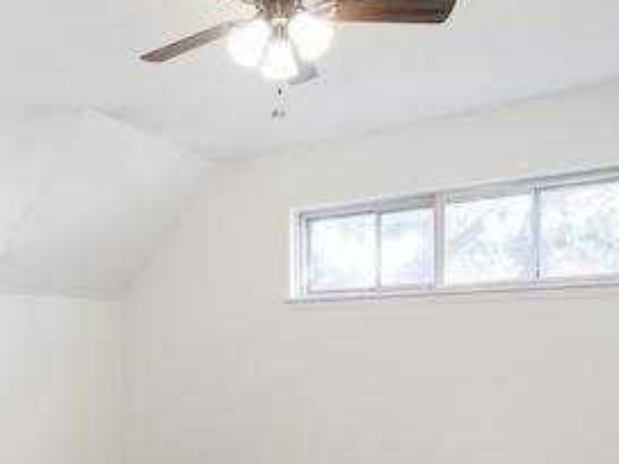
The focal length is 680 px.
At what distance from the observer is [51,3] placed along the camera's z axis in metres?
2.52

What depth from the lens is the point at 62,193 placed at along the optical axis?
12.4 feet

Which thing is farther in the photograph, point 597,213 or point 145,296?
point 145,296

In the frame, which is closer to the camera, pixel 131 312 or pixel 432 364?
pixel 432 364

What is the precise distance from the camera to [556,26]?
302 centimetres

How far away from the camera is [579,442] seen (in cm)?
346

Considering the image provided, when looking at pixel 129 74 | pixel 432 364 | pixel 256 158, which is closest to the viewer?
pixel 129 74

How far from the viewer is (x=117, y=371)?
189 inches

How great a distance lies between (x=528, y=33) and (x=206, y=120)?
1.64 m

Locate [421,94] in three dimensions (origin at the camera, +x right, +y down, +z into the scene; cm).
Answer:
(52, -65, 367)

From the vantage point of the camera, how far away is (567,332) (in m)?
3.57

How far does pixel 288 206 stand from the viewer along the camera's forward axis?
4386 millimetres

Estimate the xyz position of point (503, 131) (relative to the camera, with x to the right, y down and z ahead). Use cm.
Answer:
(96, -48, 387)

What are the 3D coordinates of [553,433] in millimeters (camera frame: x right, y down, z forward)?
(1185, 1016, 3517)

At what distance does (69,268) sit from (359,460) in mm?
2167

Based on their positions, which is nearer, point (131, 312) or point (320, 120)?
point (320, 120)

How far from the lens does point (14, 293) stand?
406 cm

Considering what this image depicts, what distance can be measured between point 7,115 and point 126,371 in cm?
207

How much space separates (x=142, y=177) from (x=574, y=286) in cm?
246

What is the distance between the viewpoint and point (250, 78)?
10.9 feet

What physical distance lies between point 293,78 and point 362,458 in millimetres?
2389

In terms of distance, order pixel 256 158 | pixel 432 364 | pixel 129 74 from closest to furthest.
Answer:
pixel 129 74, pixel 432 364, pixel 256 158

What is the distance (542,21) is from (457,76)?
0.55 metres
